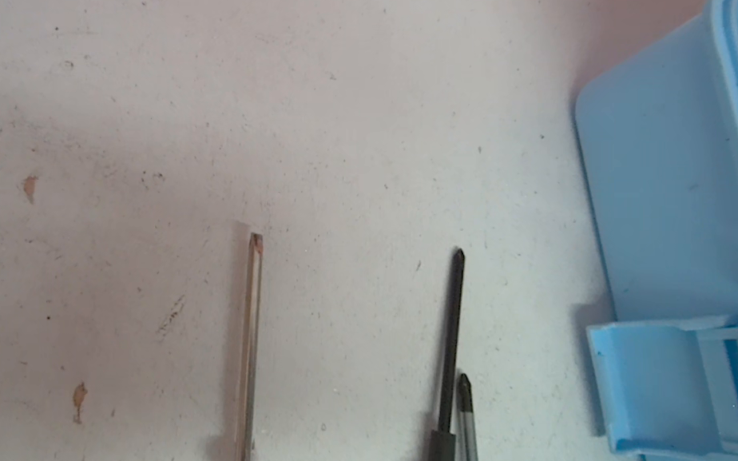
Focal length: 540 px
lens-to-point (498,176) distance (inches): 9.5
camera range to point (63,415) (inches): 5.8
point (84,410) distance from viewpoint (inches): 5.9
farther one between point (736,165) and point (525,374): point (525,374)
